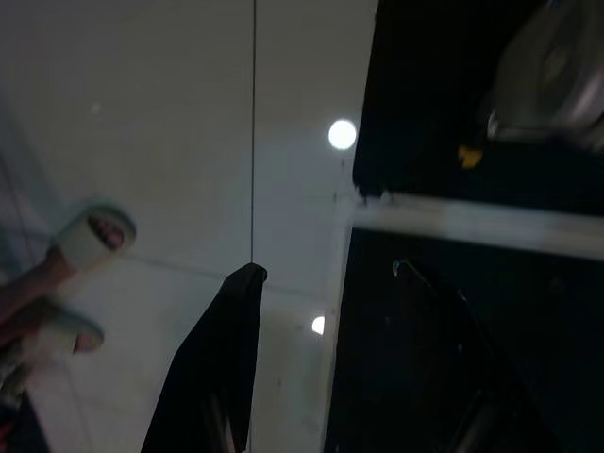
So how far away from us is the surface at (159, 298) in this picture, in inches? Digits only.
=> 35.9
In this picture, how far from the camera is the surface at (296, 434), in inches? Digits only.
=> 37.0
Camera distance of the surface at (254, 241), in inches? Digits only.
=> 31.0
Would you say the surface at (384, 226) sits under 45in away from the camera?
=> Yes
